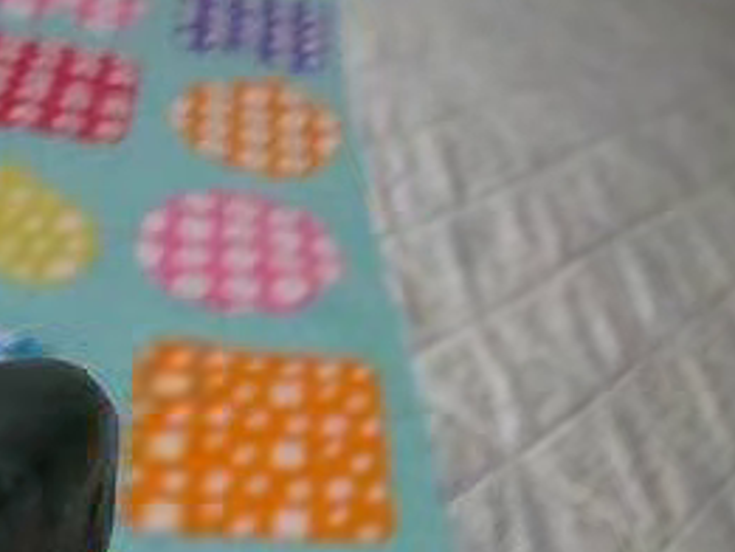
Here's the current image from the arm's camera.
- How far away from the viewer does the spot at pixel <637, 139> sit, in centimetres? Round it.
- approx. 102cm
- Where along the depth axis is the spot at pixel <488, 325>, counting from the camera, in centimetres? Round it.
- approx. 74cm
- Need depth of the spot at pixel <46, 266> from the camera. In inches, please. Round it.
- approx. 27in
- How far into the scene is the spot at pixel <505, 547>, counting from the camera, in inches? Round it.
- approx. 23in
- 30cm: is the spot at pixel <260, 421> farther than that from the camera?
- yep
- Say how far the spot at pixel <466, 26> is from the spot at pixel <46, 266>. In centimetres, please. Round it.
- approx. 58cm
